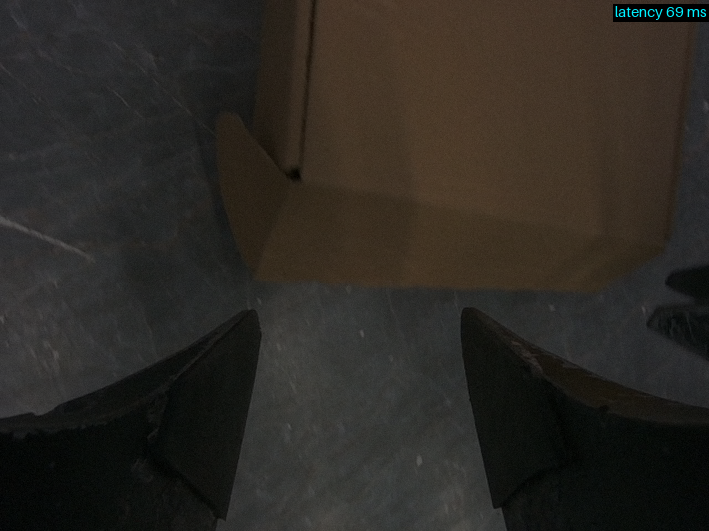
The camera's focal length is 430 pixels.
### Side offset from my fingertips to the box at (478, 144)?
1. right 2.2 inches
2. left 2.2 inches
1

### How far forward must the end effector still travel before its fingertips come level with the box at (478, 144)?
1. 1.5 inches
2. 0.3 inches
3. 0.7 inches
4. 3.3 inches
4

